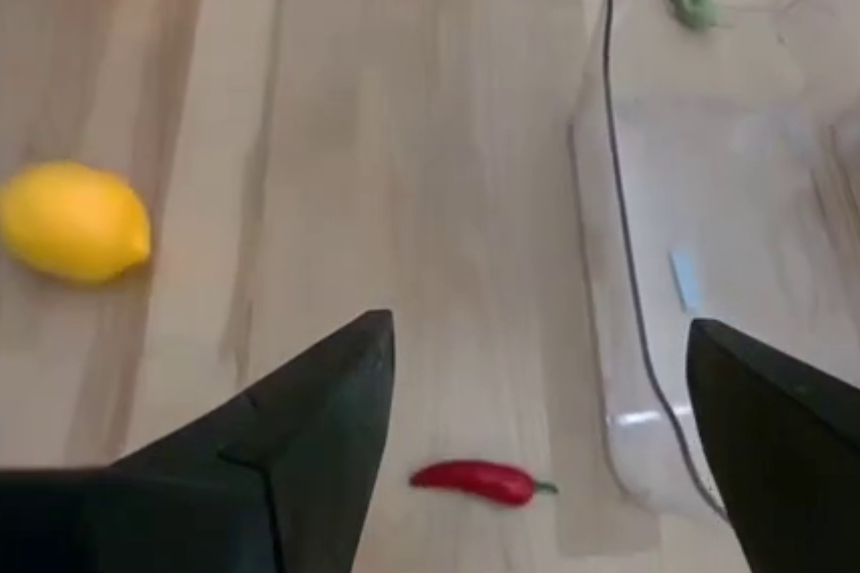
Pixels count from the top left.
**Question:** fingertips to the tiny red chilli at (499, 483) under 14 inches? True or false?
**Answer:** True.

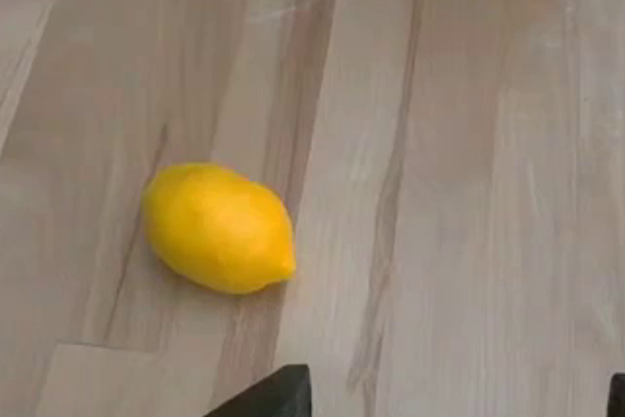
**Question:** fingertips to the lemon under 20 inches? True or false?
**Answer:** True.

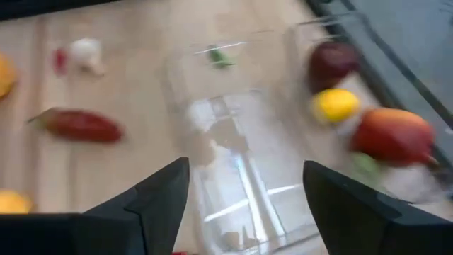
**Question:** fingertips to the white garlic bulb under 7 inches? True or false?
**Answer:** False.

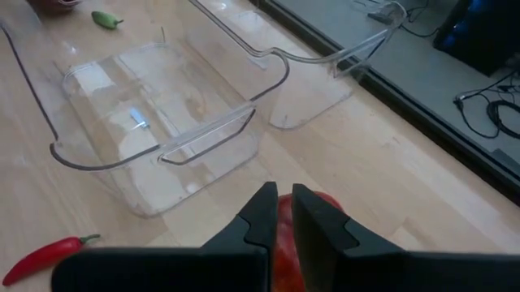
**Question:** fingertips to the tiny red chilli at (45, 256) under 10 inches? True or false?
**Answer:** True.

